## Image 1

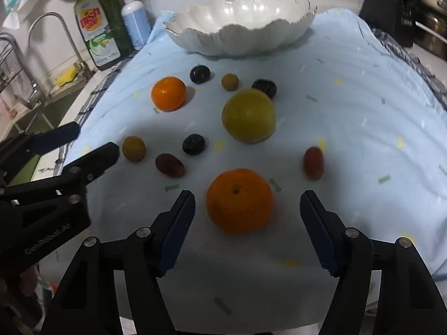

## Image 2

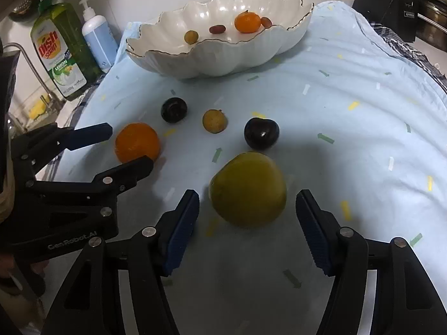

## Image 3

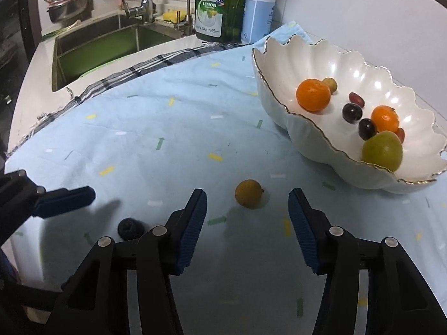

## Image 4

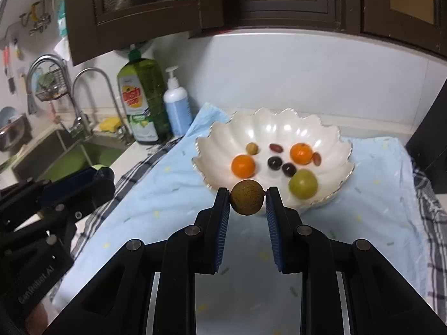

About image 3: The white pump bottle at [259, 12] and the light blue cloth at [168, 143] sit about thirty-one centimetres from each other.
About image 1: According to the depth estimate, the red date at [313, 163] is fifteen centimetres from the camera.
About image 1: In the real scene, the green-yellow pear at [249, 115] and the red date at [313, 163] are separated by seven centimetres, point to point.
